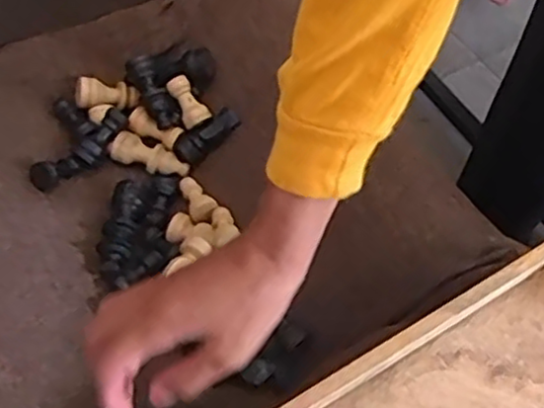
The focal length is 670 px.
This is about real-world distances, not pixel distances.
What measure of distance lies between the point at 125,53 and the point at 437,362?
480mm

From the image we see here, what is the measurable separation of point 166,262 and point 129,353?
230 millimetres

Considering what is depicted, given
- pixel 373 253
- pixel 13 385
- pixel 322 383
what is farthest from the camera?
pixel 373 253

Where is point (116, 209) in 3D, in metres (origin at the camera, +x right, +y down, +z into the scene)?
(-0.151, 0.004, 0.677)

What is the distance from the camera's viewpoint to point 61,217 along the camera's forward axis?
0.669 meters

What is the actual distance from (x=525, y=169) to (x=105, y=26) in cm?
49.8

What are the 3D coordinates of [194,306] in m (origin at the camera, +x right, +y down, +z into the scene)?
(-0.045, 0.060, 0.410)

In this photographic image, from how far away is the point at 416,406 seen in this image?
47.5 cm

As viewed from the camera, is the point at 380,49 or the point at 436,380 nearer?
the point at 380,49

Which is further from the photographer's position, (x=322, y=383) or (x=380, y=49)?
(x=322, y=383)

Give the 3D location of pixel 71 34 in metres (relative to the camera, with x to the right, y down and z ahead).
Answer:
(-0.213, -0.183, 0.731)

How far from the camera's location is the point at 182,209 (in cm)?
69.2

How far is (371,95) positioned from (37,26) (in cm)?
48.8

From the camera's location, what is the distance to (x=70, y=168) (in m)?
0.700

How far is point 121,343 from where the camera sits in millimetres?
415

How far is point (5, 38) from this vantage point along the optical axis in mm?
699

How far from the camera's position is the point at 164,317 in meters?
0.411

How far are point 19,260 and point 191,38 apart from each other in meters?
0.301

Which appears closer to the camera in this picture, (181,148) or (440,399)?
(440,399)

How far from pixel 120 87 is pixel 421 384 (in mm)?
447

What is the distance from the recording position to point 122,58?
0.757 meters

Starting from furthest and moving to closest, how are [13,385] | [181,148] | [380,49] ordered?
[181,148], [13,385], [380,49]

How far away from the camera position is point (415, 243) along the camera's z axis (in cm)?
59.8
